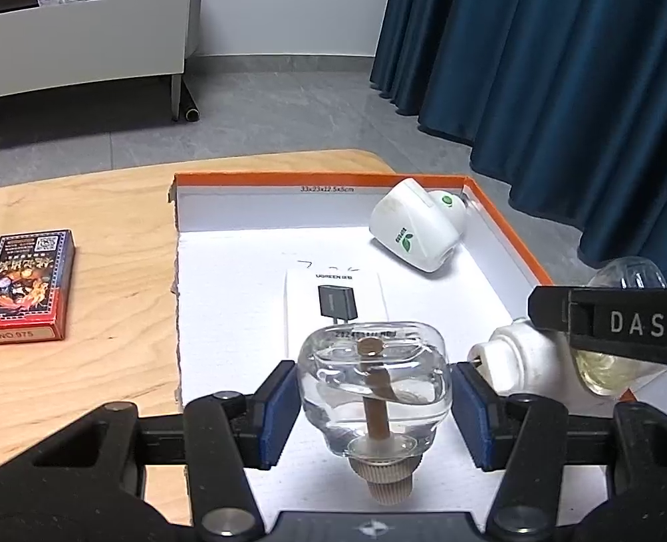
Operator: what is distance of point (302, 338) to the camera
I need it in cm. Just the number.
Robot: 25.6
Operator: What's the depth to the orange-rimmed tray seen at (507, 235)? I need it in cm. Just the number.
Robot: 33.6
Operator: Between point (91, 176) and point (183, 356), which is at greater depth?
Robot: point (91, 176)
